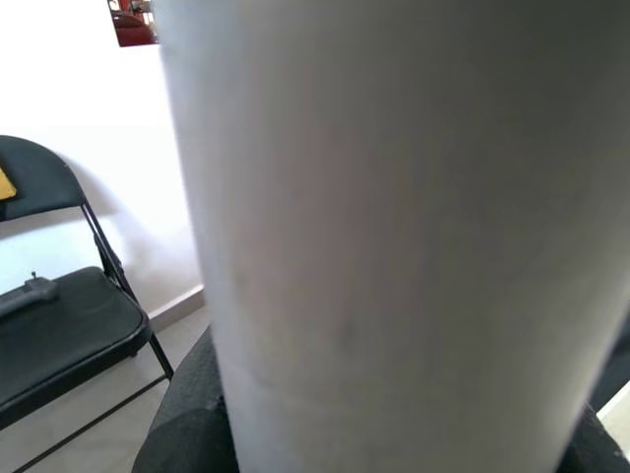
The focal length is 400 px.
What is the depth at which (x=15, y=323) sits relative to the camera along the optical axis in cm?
80.7

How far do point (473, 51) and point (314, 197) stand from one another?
2.4cm

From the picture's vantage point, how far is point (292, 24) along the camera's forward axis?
0.141ft

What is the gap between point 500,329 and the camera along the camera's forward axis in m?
0.054

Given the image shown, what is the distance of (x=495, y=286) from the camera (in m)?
0.051

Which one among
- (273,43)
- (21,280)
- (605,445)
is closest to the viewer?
(273,43)

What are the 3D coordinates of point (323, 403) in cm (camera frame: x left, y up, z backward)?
(-0.1, -2.6, -6.0)

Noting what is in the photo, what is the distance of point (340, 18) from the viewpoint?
0.137ft

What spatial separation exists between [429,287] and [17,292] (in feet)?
3.370

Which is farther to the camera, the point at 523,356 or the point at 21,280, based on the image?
the point at 21,280

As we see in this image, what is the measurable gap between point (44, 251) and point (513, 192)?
1.074 meters

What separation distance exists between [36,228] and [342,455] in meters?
1.026

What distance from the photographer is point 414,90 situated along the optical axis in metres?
0.043

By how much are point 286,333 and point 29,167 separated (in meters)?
0.956

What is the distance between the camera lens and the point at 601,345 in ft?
0.203

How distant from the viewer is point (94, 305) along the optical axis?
85.6 centimetres

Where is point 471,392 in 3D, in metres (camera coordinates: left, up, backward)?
(-0.022, -0.023, -0.057)

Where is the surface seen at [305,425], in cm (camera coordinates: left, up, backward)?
(0.2, -3.0, -6.3)

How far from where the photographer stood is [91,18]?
826mm

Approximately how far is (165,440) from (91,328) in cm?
87.3

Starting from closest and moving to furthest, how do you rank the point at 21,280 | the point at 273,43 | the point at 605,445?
the point at 273,43
the point at 605,445
the point at 21,280

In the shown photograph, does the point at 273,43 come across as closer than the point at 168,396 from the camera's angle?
Yes
